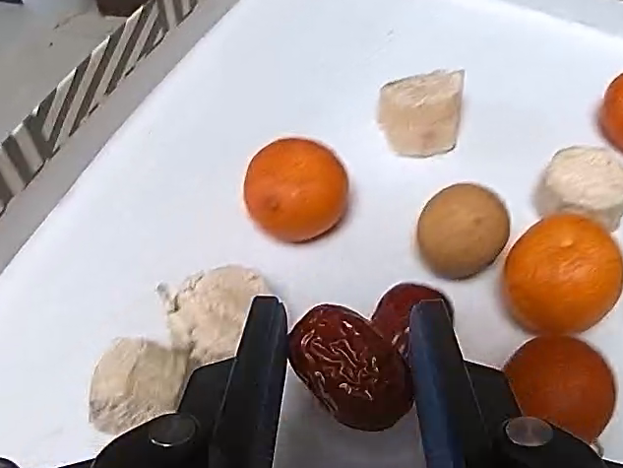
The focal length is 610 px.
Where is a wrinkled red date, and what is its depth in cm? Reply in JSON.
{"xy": [339, 356], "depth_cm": 11.6}
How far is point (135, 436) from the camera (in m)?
0.076
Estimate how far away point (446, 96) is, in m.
0.201
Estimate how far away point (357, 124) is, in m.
0.218
